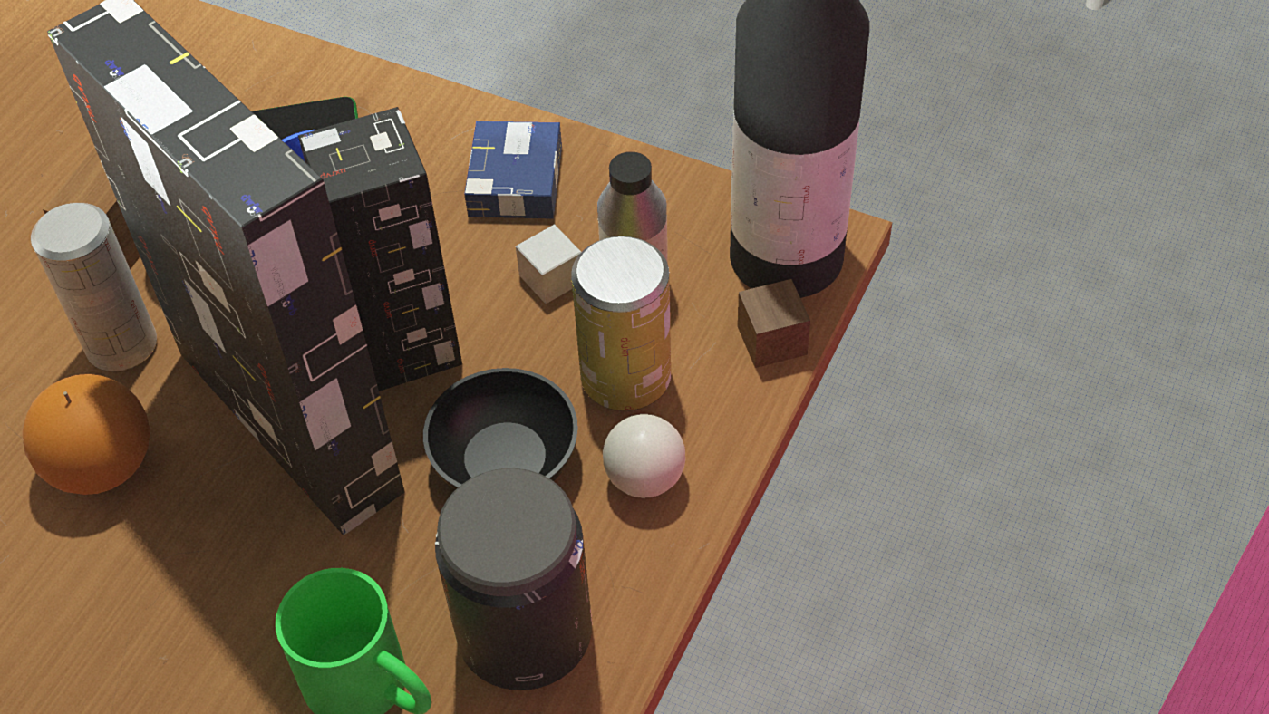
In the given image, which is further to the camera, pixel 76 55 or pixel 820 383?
pixel 820 383

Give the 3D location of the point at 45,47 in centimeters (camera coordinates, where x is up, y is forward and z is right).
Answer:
(27.1, 142.5, -51.6)

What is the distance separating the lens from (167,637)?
1071 millimetres

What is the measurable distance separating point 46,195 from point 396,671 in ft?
1.889

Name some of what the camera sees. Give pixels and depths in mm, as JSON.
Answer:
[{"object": "bowl", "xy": [500, 426], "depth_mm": 1161}, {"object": "mug", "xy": [337, 632], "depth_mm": 1061}]

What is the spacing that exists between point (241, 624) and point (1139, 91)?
196.9 cm

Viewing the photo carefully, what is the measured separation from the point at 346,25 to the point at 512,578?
6.550 ft

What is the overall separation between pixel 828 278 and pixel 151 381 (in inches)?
20.03

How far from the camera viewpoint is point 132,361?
1.198 metres

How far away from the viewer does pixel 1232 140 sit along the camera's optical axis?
254.0 centimetres

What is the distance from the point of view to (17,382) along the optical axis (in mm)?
1202

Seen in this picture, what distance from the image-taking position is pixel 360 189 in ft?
3.381

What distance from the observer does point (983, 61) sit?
104.91 inches

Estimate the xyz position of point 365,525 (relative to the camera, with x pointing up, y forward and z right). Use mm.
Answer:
(-116, 1119, -185)

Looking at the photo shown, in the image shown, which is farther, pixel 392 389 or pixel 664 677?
pixel 392 389

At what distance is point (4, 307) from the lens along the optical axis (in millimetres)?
1246

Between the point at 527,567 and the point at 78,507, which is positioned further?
the point at 78,507

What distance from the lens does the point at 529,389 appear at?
45.52 inches
